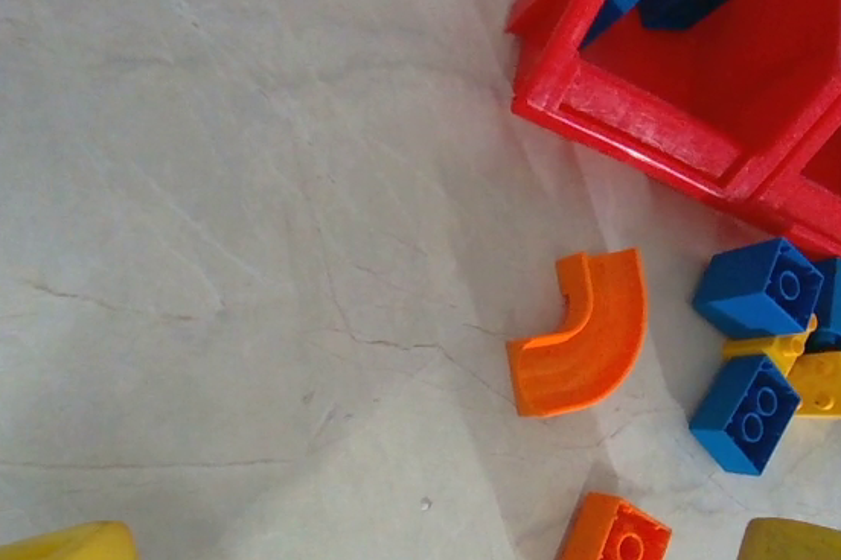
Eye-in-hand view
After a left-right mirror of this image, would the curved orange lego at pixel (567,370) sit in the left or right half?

Left.

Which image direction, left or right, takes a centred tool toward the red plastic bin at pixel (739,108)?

Right.

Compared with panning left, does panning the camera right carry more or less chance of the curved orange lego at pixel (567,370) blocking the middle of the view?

More.

